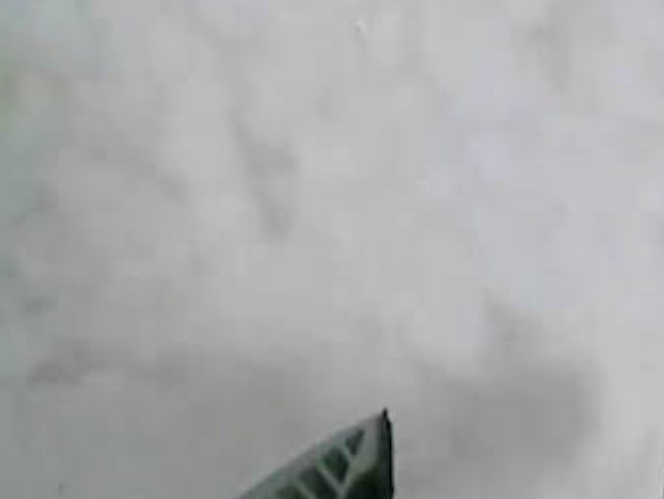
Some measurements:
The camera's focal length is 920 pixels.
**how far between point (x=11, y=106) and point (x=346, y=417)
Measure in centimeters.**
That's roughly 7.0 cm.

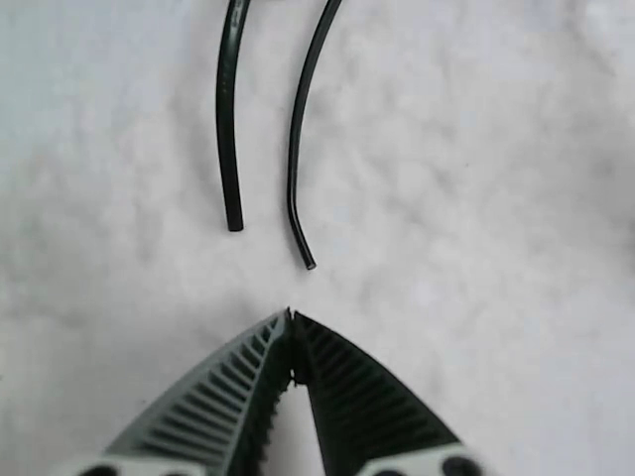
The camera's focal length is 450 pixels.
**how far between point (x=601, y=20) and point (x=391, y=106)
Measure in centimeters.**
That's roughly 6.8 cm.

